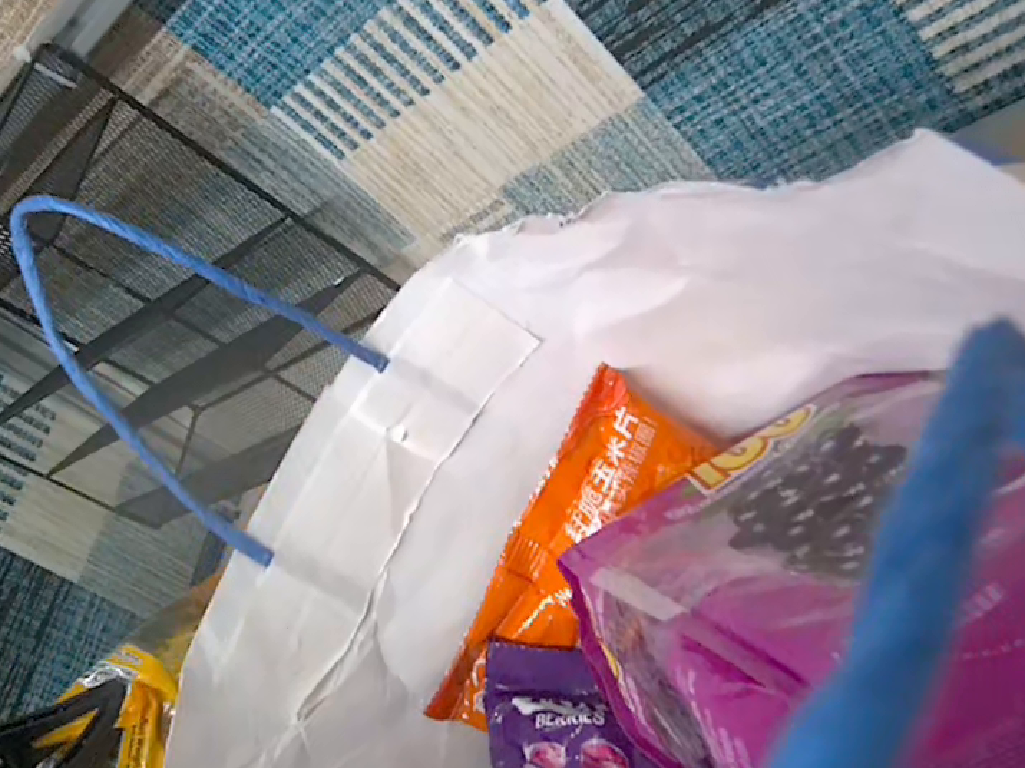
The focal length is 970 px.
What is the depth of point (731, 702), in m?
0.217
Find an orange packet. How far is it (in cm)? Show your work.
Position in the image: (628, 449)
Opposite edges: (437, 718), (657, 410)
Size in the image = sqrt((657 - 437)^2 + (718 - 410)^2) = 379 px
Actual size ≈ 13.0 cm
Distance from the camera = focal length * actual size / size in the image = 970 * 13.0 / 379 = 33.3 cm
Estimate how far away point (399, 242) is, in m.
0.752
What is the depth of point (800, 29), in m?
0.547
